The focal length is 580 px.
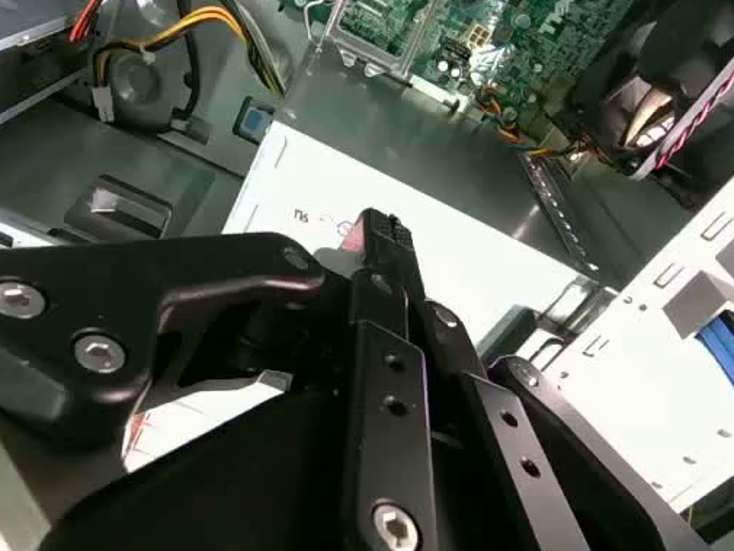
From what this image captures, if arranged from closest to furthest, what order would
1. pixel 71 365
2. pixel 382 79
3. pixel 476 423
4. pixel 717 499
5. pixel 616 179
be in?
1. pixel 71 365
2. pixel 476 423
3. pixel 616 179
4. pixel 382 79
5. pixel 717 499

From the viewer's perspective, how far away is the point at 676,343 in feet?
1.461

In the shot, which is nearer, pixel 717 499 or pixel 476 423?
pixel 476 423

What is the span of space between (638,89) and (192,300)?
230 mm

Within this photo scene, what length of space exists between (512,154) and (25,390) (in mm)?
291

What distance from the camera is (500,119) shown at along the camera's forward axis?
33.3cm

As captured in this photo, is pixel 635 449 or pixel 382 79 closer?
pixel 382 79

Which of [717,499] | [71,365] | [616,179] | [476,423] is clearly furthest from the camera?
[717,499]

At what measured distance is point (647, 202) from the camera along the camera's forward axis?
0.795 ft

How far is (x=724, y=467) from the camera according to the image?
0.518 meters

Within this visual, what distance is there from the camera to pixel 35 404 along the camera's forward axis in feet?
0.214

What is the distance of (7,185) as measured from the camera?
25.4 cm

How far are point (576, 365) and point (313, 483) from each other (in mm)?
179

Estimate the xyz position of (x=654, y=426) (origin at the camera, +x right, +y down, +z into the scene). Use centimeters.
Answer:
(24.3, 12.8, 49.3)

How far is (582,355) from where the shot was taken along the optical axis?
0.227m

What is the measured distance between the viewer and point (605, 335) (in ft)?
0.725

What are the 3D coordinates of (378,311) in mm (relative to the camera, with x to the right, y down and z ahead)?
(2, 7, 112)

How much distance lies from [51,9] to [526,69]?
243 millimetres

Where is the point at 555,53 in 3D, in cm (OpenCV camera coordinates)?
(10.1, -11.9, 31.2)

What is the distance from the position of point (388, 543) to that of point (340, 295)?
0.201 feet

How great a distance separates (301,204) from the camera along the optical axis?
209 millimetres

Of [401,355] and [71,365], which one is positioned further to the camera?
[401,355]
